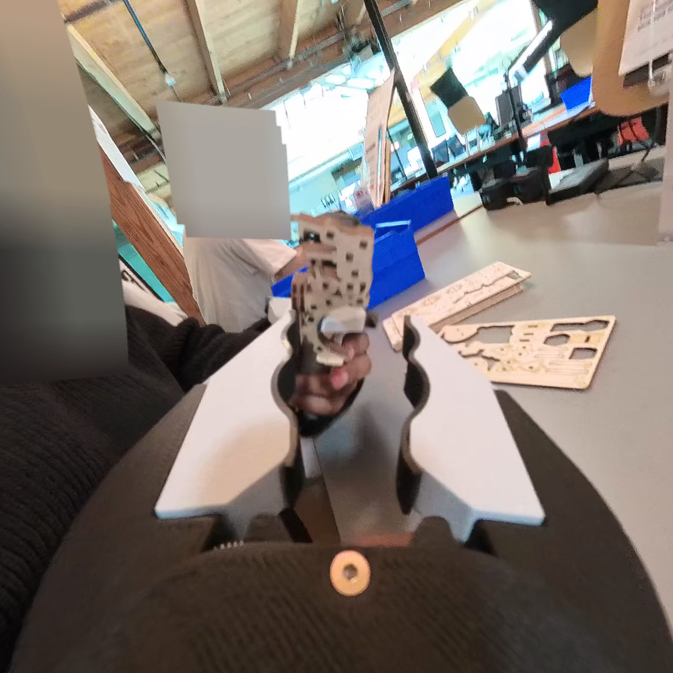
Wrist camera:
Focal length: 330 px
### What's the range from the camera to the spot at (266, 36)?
approximately 496.3 cm

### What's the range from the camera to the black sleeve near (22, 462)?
approximately 18.0 cm

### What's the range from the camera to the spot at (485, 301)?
approximately 38.7 cm

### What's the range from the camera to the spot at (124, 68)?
approximately 415.9 cm

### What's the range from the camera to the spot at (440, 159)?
approximately 481.8 cm

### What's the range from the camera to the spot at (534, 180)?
approximately 65.7 cm

